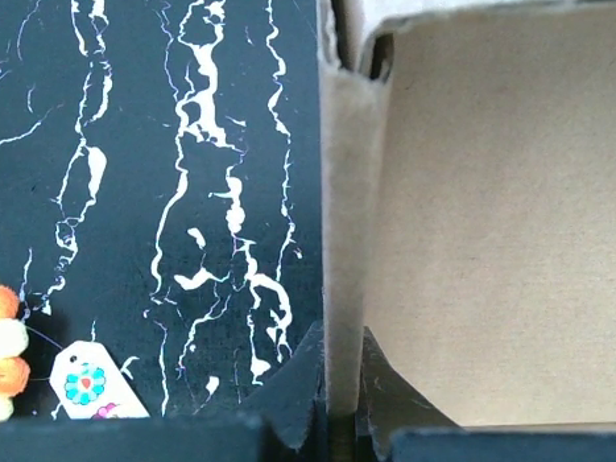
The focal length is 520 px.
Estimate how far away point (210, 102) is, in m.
0.260
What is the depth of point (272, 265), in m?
0.234
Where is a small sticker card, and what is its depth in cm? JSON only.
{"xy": [92, 390], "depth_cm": 21.6}
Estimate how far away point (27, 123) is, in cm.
25.7
